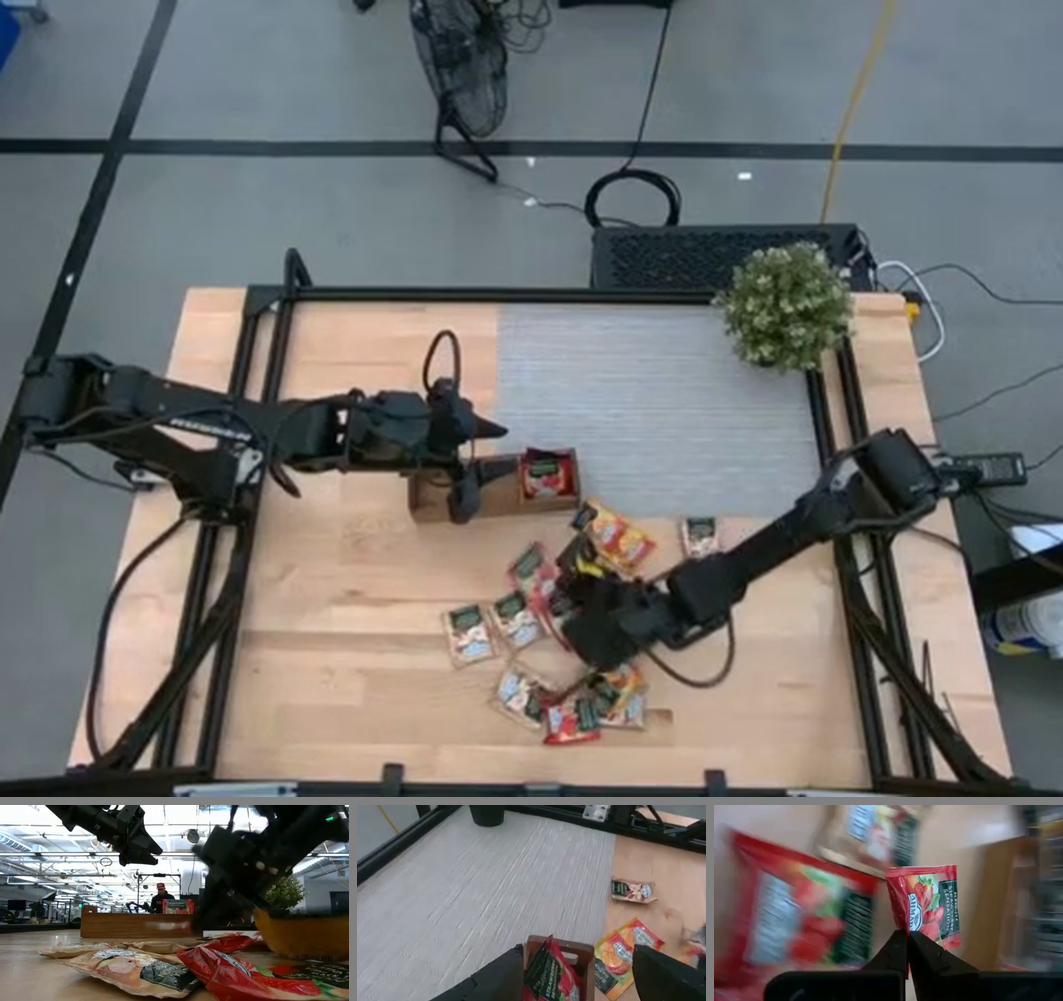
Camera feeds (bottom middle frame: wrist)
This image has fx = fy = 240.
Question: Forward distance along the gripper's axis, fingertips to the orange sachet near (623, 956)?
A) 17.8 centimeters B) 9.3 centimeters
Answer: A)

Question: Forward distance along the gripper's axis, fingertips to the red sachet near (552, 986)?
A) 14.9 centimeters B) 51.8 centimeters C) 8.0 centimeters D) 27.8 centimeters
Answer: C)

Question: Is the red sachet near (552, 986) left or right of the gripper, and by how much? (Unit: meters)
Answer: Left by 0.012 meters.

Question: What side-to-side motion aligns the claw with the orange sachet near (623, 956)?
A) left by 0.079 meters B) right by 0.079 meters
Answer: B)

